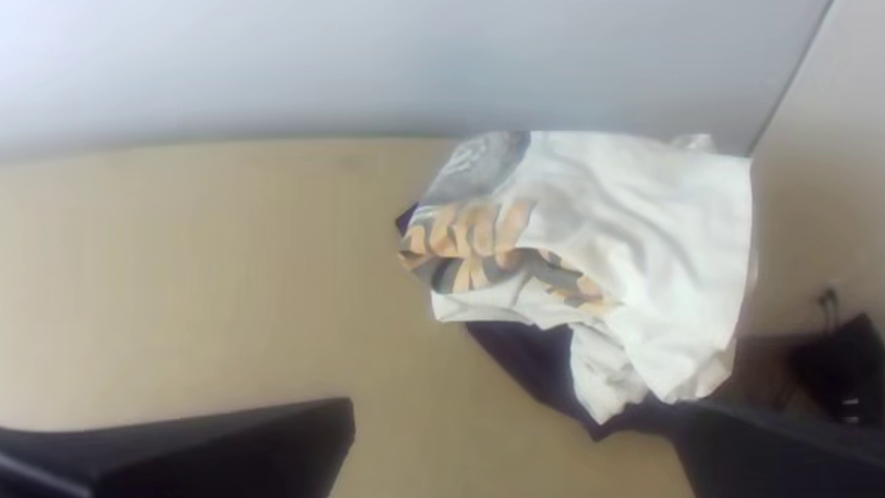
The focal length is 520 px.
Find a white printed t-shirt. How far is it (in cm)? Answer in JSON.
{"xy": [651, 225], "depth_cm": 34.5}
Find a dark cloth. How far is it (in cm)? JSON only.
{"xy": [539, 366], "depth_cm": 41.1}
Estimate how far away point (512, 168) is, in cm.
40.5
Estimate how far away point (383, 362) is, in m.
0.399
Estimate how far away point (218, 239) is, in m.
0.433
